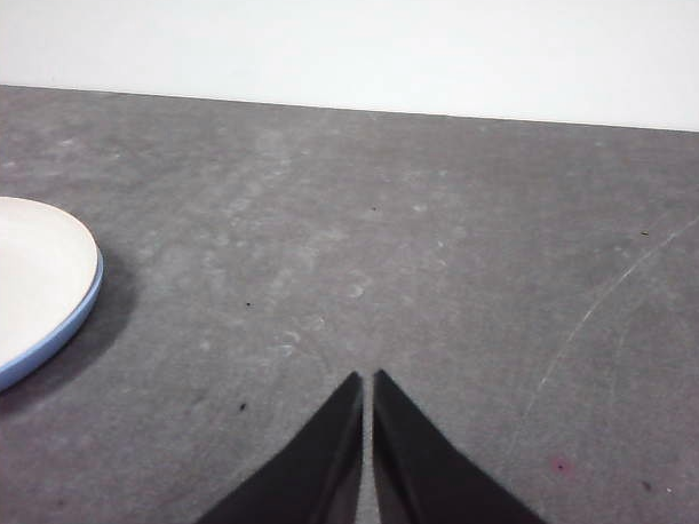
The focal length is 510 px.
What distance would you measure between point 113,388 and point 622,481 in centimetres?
25.6

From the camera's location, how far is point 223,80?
28.01 inches

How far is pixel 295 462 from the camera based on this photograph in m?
0.08

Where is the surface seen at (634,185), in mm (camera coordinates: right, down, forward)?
(274, -73, 492)

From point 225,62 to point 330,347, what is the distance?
52.5 centimetres

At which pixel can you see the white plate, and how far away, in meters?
(30, 279), 0.349 meters

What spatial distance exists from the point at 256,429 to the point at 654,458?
0.627 ft

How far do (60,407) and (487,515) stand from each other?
0.867 feet

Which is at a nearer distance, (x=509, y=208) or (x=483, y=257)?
(x=483, y=257)

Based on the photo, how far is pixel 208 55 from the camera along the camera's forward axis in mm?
697

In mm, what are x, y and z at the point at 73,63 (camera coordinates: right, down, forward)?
(-387, -280, 742)

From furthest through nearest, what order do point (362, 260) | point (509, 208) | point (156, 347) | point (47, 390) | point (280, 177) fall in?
point (280, 177), point (509, 208), point (362, 260), point (156, 347), point (47, 390)

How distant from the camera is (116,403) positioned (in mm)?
270

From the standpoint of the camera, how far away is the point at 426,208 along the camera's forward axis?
1.498 feet

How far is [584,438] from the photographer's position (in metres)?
0.25

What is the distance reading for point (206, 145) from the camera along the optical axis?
0.58m

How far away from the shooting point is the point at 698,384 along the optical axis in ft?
0.92

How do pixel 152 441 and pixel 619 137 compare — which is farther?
pixel 619 137
